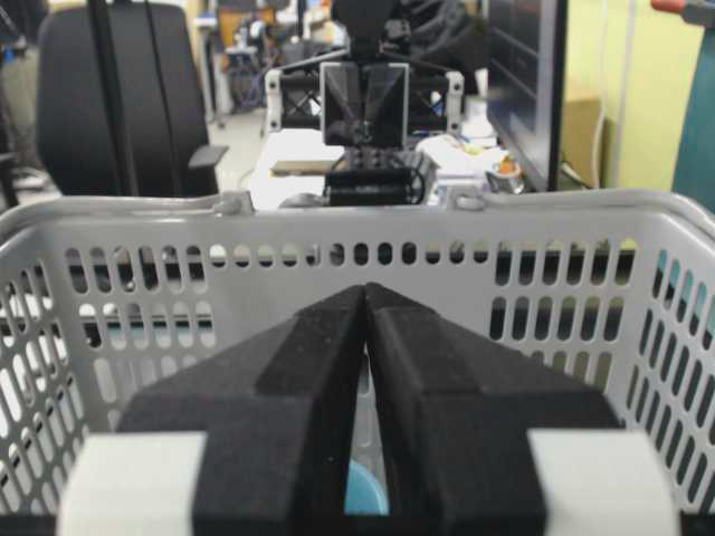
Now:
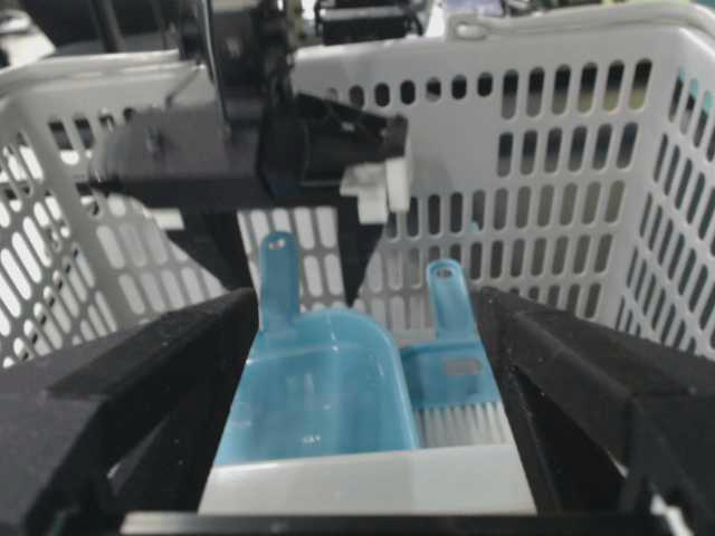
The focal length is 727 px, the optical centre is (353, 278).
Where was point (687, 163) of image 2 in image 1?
[671, 337]
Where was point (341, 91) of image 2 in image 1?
[347, 247]
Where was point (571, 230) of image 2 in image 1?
hidden
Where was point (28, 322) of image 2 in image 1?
[13, 446]
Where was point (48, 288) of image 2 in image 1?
[38, 415]
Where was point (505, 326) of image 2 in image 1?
on the gripper
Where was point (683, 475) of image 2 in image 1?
on the gripper
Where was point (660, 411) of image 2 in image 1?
on the gripper
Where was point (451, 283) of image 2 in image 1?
hidden
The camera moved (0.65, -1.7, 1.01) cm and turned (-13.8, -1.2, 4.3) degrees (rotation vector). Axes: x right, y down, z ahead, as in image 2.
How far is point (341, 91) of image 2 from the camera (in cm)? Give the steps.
Match in image 1: (347, 247)
Lens distortion: small
Without the rotation = (347, 247) rotated by (13.8, 1.2, -4.3) degrees = (353, 66)
Parallax in y = 66 - 91 = -25 px
Pixels from centre = 66 - 278 = -212 px
Depth = (focal length × move down - pixels from centre × move ahead) / parallax = (727 × (-1.7) - (-212) × 1.01) / (-25) = (-1235.9 - (-214.12)) / (-25) = -1021.78 / (-25) = 40.9 cm
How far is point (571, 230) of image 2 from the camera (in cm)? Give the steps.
Match in image 1: hidden, so can't triangulate
Depth by eye ≈ 48.1 cm
